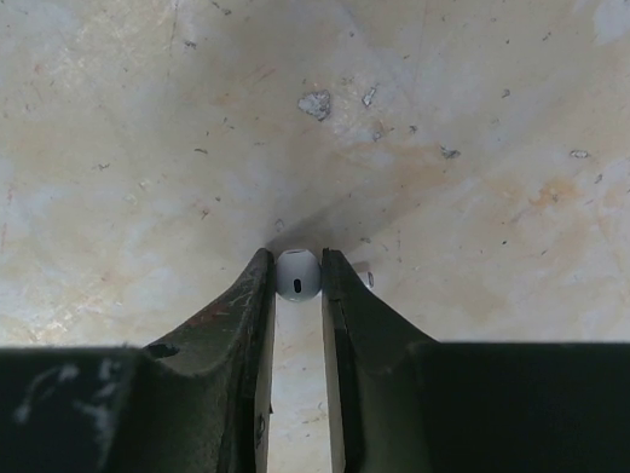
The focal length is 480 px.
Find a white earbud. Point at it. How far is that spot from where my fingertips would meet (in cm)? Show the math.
Where the fingertips would meet: pixel (303, 257), depth ≈ 14.9 cm
White earbud: pixel (298, 270), depth ≈ 14.2 cm
Forward = object depth - fingertip depth = 14.2 - 14.9 = -0.7 cm
Right of the fingertips ≈ -0.2 cm
Down from the fingertips ≈ 0.3 cm
Distance = √(forward² + right² + down²) = √((-0.7)² + (-0.2)² + 0.3²) = 0.8 cm
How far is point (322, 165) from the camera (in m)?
0.14
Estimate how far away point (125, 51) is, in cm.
11.7
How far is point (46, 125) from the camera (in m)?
0.12
